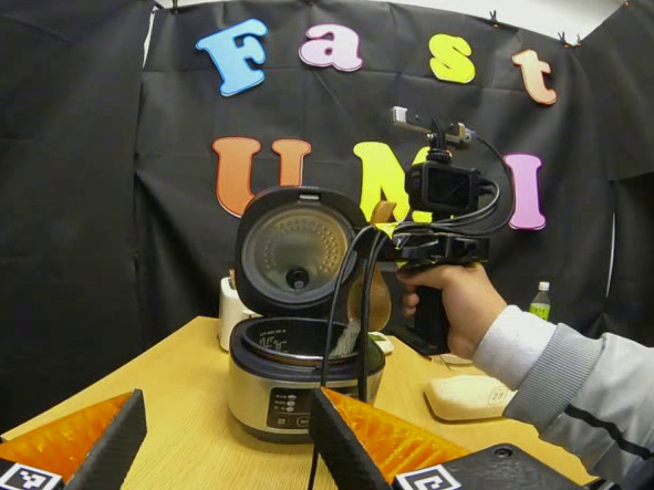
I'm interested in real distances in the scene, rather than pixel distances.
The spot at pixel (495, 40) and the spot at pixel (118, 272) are 168.2 centimeters apart.
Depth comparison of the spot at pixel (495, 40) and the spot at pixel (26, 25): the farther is the spot at pixel (495, 40).
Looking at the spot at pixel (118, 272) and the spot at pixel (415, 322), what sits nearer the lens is the spot at pixel (415, 322).
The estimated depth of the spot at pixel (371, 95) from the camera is 108.1 centimeters.
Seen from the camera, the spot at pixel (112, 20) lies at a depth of 74.3 centimeters.
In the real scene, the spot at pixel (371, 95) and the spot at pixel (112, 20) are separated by 90.0 centimeters, point to point.
